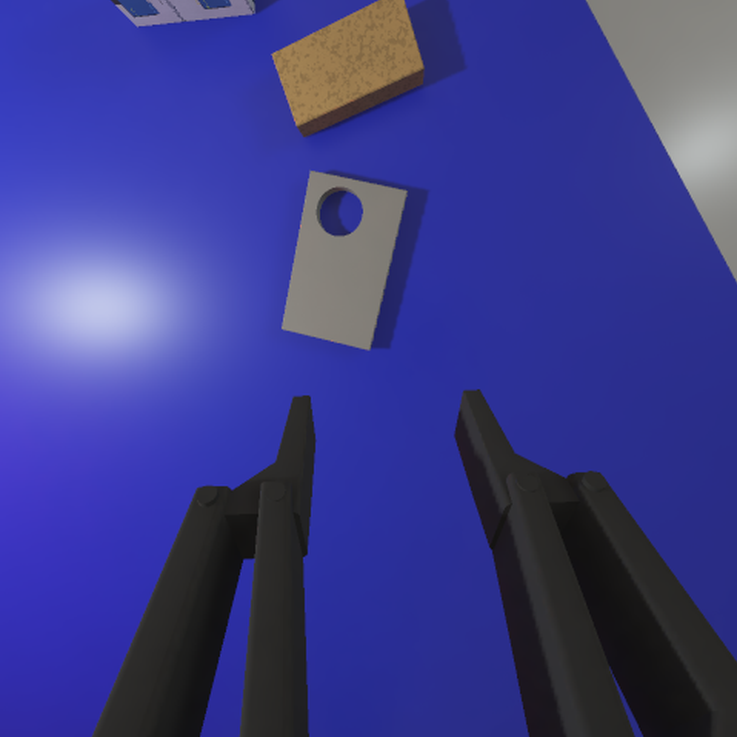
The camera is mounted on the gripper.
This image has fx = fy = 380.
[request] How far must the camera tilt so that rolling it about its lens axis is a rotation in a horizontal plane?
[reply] 13 degrees.
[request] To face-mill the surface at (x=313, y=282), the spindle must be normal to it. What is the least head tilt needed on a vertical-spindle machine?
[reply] 0 degrees.
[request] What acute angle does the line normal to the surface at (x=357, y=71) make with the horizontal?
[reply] 90 degrees.
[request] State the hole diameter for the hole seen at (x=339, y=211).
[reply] 1.3in.
